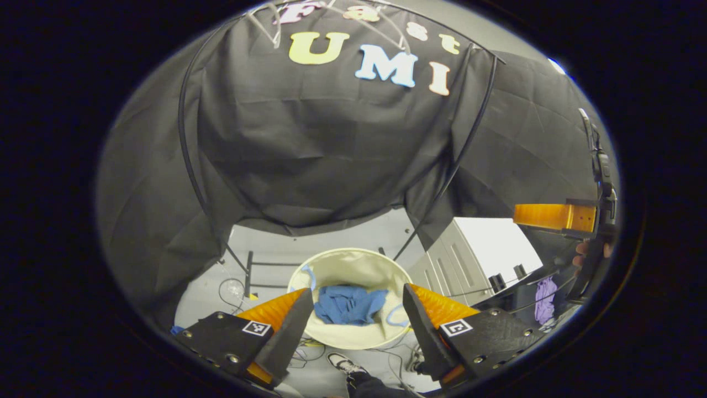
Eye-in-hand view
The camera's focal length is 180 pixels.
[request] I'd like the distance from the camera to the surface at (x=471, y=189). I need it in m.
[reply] Looks like 1.050 m.
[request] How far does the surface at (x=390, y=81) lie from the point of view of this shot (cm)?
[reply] 73.2 cm, roughly.
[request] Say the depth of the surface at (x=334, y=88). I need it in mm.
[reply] The depth is 710 mm.
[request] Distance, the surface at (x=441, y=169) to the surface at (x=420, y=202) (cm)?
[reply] Just about 38.5 cm.
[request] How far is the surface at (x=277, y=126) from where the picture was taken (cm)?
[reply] Somewhere near 77.1 cm.
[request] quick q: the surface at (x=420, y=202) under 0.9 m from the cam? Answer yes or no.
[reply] No.
